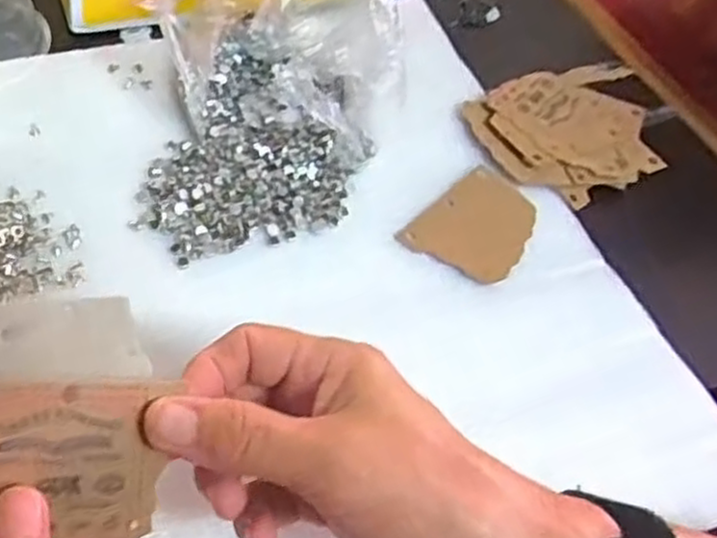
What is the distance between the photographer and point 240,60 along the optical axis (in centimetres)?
47.6

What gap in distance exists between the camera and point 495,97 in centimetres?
51.1

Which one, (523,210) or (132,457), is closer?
(132,457)

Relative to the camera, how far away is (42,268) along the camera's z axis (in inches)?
14.02

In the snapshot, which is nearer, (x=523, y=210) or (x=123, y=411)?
(x=123, y=411)

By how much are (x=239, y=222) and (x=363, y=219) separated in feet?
0.23

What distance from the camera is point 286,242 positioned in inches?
16.08

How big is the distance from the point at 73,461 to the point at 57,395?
0.073ft

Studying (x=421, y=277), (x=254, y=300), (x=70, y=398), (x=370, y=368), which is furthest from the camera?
(x=421, y=277)

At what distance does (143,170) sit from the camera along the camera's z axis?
411 millimetres

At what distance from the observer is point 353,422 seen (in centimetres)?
24.1

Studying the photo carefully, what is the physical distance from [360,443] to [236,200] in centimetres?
20.6

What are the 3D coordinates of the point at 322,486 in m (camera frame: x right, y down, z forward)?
(-0.012, 0.067, 0.232)

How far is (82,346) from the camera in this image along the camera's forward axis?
0.827ft

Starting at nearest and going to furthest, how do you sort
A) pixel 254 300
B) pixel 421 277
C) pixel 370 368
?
pixel 370 368 → pixel 254 300 → pixel 421 277

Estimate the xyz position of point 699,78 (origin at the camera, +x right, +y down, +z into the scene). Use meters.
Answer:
(0.256, -0.148, 0.688)

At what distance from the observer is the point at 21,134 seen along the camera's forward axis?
0.41 m

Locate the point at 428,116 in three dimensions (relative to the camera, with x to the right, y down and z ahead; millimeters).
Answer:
(38, -91, 485)

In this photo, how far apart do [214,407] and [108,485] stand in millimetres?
43

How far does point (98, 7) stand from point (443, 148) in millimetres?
235

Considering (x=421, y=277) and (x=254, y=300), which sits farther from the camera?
(x=421, y=277)

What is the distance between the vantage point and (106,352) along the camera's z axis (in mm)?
256

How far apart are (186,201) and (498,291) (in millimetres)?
173
